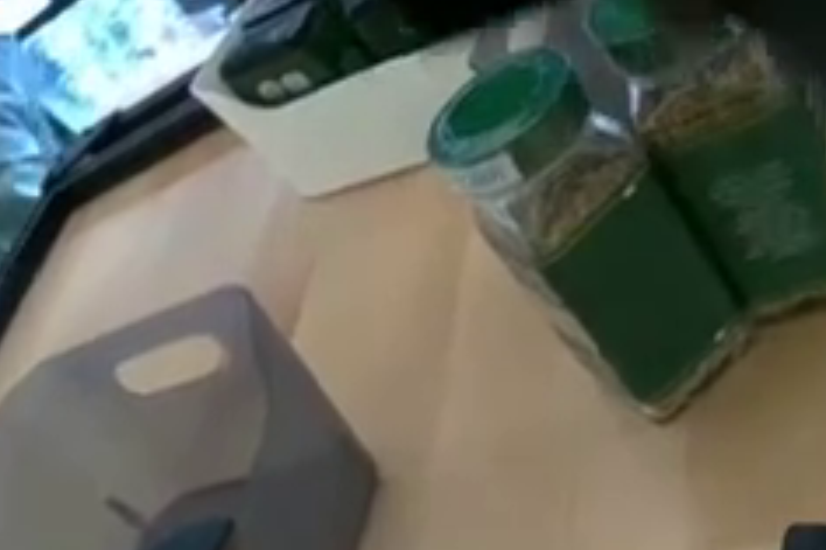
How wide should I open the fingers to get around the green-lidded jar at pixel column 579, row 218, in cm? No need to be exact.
4 centimeters
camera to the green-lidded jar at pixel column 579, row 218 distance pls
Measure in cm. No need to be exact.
30 centimeters
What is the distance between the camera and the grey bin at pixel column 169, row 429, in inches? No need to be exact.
17 inches
